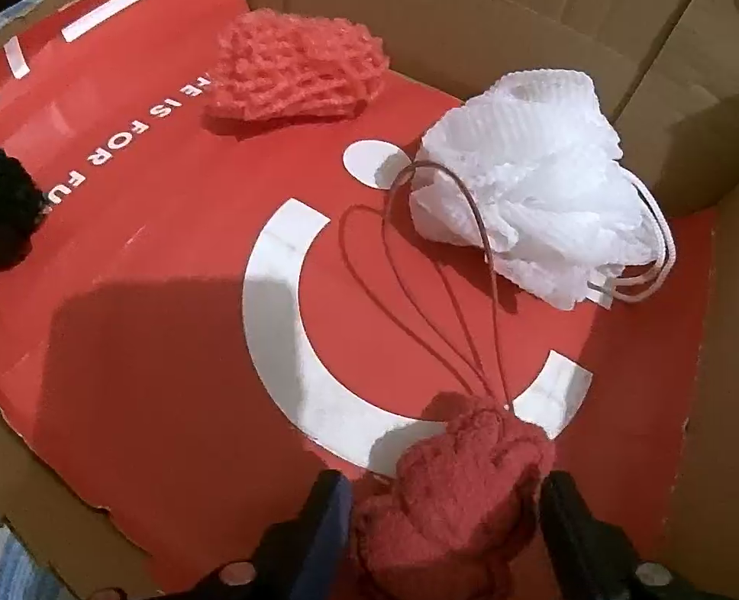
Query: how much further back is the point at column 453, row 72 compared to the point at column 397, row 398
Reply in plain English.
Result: Looks like 8.7 cm.
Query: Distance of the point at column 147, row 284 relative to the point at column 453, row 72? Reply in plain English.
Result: My estimate is 18.9 cm.
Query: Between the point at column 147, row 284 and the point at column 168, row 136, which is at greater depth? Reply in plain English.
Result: The point at column 168, row 136 lies farther out.
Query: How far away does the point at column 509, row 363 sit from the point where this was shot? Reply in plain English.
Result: The camera is 16.4 cm from the point at column 509, row 363.
